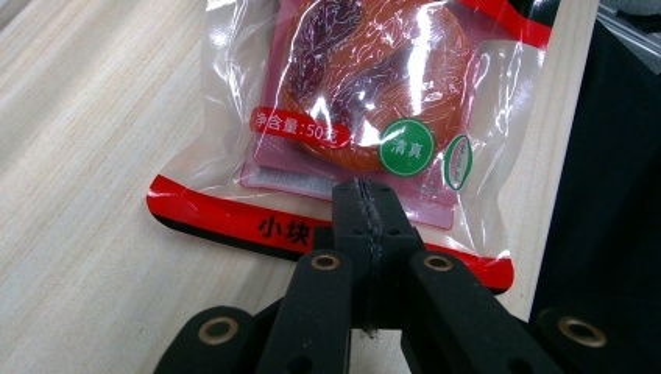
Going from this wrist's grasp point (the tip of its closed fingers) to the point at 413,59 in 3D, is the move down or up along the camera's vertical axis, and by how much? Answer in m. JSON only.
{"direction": "up", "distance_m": 0.049}

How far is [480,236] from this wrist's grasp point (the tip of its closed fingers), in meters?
0.046

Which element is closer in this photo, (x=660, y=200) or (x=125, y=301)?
(x=125, y=301)

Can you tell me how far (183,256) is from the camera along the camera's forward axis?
0.341 ft

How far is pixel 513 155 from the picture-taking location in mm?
132

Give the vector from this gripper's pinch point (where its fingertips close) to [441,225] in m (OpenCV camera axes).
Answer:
(0.029, 0.006, 0.004)

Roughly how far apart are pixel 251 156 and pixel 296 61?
0.111 ft

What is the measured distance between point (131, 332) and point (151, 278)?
0.051 feet

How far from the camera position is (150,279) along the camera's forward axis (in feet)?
0.331

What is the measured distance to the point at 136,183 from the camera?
0.354 ft

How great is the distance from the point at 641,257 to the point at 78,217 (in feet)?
0.896

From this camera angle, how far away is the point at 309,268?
0.068 m

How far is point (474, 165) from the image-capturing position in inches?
5.02

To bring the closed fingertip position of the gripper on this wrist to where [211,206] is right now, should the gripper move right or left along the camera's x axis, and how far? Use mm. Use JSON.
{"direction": "left", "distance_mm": 46}

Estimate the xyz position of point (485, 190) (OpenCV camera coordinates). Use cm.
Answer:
(5.8, 0.1, 12.6)

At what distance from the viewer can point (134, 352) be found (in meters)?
0.095

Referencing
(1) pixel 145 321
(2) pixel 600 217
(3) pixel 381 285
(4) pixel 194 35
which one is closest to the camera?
(3) pixel 381 285

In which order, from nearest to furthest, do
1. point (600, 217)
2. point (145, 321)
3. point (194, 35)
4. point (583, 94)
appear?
point (145, 321)
point (194, 35)
point (600, 217)
point (583, 94)

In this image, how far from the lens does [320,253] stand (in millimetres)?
73

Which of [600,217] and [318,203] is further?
[600,217]

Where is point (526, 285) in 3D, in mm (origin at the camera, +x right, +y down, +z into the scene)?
(68, 34, 117)

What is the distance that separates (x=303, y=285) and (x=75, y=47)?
121mm

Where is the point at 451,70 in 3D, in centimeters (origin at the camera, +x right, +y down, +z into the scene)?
(4.1, -3.9, 11.4)

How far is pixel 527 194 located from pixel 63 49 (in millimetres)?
175

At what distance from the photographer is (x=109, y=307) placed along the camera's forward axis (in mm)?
97

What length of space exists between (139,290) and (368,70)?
0.097 metres

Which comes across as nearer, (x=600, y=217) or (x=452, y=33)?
(x=452, y=33)
